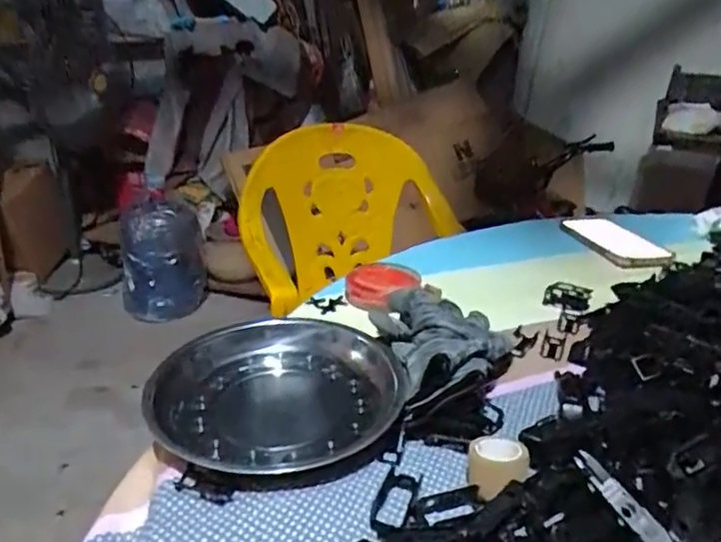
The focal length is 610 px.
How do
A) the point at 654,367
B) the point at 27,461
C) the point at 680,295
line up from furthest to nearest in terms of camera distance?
the point at 27,461 → the point at 680,295 → the point at 654,367

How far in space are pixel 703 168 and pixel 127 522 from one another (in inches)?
92.47

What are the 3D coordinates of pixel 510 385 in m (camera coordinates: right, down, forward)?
(0.125, 0.095, 0.512)

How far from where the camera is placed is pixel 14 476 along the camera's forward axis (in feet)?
5.804

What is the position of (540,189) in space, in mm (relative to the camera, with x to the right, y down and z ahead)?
(765, -346, 2611)

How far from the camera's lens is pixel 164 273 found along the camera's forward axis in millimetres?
2461

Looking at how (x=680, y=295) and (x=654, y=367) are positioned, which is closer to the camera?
(x=654, y=367)

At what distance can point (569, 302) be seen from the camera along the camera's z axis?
0.627m

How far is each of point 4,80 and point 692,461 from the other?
2381mm

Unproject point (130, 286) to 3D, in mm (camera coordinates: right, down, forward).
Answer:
(-965, 65, 2577)

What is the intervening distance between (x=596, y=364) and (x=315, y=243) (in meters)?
1.225

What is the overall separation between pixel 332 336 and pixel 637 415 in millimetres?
239

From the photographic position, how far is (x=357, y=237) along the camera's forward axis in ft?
5.629

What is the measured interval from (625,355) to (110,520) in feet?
1.327

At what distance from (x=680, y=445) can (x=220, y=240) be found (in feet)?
8.057

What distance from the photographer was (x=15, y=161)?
2558mm

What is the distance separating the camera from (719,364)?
463 mm

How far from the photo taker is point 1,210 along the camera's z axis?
252.1 cm

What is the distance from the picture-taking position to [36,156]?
2.548m

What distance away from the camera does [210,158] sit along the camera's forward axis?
2.730m

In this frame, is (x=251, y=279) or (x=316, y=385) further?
(x=251, y=279)

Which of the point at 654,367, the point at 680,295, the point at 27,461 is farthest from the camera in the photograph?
the point at 27,461
